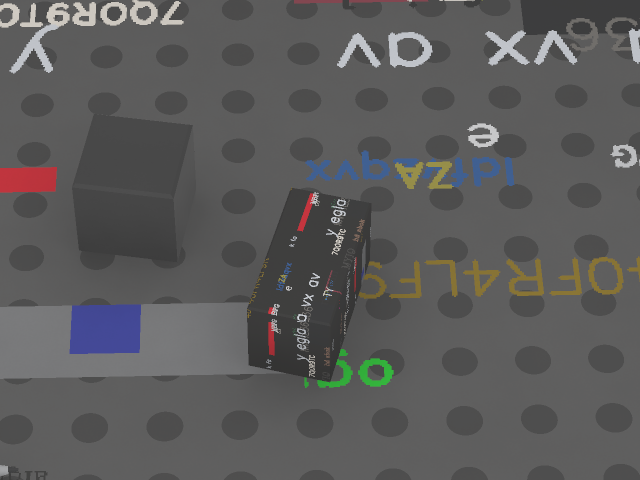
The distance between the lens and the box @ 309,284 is 98 cm.
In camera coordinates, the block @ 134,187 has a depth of 101 cm.
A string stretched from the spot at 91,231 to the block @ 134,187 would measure 3 cm.
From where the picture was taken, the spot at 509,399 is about 99 cm away.
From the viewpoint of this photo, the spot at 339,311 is 98 cm away.
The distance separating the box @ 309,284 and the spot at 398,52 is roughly 18 cm.
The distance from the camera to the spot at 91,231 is 103 cm.
